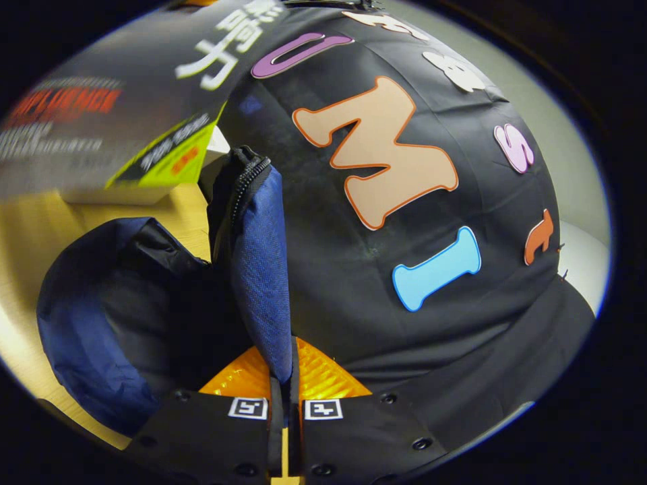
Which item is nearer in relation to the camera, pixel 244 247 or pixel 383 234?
pixel 244 247

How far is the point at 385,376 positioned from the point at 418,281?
17.02 inches

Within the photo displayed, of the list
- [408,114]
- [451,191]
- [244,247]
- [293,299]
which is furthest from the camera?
[293,299]

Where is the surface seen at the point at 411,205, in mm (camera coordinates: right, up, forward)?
(214, 99, 483)

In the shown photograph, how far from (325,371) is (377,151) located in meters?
0.49

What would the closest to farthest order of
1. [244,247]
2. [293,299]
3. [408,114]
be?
[244,247], [408,114], [293,299]

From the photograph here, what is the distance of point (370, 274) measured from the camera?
53.7 cm

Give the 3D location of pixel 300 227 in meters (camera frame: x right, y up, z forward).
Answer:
(-0.055, 0.042, 0.516)

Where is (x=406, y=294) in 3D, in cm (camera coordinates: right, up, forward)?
(23.5, -15.9, 54.9)

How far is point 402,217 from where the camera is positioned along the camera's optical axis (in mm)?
494

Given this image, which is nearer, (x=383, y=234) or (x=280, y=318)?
(x=280, y=318)

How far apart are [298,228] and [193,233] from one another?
0.25 meters

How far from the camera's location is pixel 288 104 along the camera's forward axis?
44.2 centimetres

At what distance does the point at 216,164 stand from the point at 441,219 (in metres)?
0.61

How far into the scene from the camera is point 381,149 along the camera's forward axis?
17.39 inches

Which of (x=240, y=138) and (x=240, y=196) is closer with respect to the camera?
(x=240, y=196)

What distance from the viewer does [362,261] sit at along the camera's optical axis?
53.0 cm

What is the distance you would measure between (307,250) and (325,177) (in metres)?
0.20

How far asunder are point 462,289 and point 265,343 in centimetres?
66.8

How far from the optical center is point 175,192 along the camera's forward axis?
402 mm

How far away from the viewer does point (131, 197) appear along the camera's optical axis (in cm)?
23.4

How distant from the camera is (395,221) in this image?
1.638 ft

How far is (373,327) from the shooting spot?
1.884 feet
